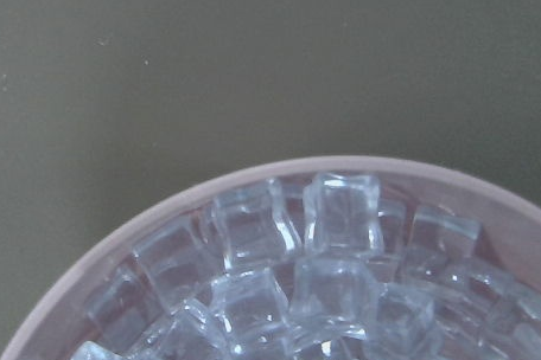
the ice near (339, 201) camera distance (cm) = 18
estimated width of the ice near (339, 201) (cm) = 2
